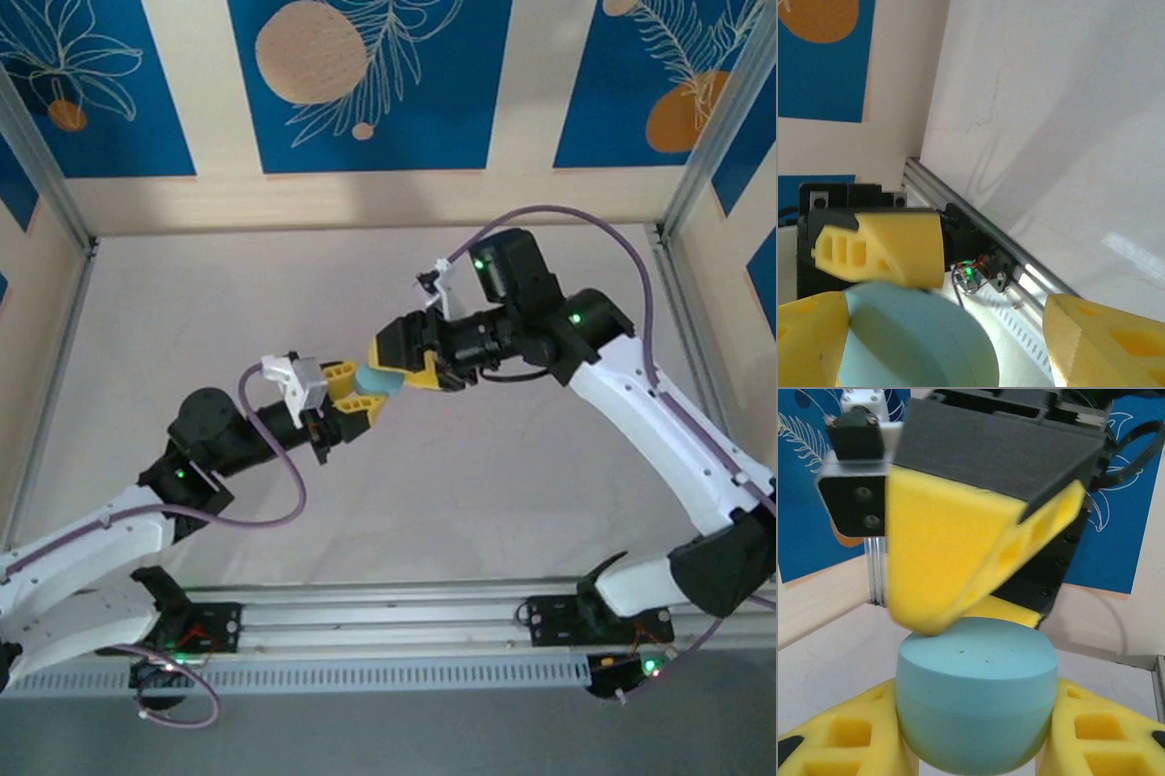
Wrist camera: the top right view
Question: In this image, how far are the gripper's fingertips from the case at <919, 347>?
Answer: about 1.5 cm

